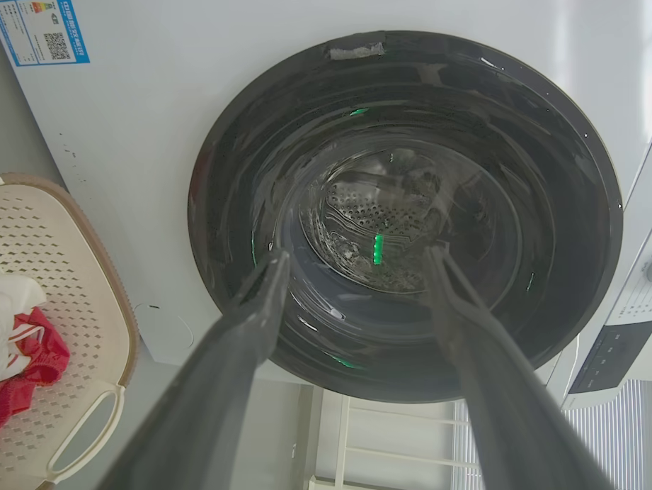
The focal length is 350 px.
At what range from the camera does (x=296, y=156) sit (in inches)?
14.81

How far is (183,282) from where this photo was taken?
554mm

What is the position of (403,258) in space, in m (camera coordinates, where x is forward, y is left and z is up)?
(0.490, -0.111, -0.019)

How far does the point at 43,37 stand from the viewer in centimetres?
40.8

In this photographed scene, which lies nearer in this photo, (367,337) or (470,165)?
(470,165)

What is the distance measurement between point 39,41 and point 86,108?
0.278ft

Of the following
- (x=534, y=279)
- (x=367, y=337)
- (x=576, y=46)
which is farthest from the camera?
(x=367, y=337)

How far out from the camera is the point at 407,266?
0.493 metres

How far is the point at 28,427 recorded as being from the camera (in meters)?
0.435

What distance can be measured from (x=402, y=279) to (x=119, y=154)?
413 millimetres

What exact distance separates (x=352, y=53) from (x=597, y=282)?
362mm

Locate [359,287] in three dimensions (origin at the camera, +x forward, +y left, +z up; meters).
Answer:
(0.535, -0.052, -0.066)

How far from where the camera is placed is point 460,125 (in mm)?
319

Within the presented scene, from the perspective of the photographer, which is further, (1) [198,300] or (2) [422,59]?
(1) [198,300]

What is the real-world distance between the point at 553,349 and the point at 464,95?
335 millimetres

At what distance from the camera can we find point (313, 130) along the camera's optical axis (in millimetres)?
353

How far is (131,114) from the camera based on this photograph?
0.429 meters

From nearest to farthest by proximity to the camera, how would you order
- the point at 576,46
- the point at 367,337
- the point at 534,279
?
the point at 576,46
the point at 534,279
the point at 367,337

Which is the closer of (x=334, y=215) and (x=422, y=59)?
(x=422, y=59)

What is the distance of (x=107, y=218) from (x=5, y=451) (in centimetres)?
30.1

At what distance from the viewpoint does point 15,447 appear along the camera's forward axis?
412 mm

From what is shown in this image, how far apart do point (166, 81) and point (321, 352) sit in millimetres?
404

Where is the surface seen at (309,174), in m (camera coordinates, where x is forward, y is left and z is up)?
(0.397, 0.019, 0.080)
